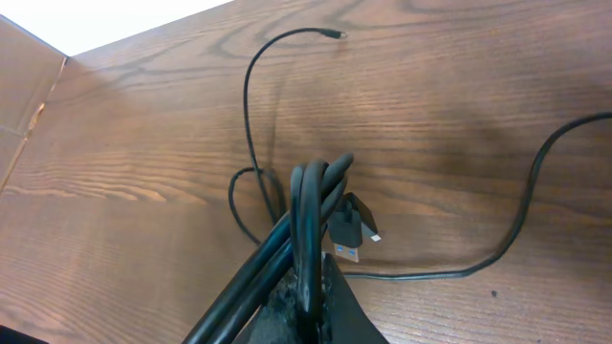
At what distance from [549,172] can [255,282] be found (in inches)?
9.73

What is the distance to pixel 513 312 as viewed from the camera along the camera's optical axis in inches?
8.34

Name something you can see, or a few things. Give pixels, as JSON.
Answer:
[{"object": "cables", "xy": [311, 192]}]

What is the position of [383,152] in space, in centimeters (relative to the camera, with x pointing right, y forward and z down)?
(7.8, 29.8, -1.7)

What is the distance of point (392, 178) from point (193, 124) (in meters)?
0.295

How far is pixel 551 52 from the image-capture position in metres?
0.263

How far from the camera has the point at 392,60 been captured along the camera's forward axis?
0.332 meters

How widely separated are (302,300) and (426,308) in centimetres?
20.5

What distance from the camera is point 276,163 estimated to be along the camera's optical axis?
350 mm

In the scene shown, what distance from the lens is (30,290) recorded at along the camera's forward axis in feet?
1.559

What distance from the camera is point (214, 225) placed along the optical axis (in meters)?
0.358

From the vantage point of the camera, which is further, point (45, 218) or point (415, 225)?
point (45, 218)

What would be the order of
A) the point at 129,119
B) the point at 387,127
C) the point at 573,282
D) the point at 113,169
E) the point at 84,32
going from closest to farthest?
the point at 573,282
the point at 387,127
the point at 113,169
the point at 129,119
the point at 84,32

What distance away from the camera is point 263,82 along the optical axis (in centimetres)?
40.9

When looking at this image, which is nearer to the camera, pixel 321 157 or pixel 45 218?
pixel 321 157

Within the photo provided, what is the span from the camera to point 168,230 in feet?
1.274

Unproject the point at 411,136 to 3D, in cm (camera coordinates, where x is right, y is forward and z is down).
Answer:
(10.2, 29.1, -3.2)

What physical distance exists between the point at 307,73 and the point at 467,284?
27.9cm
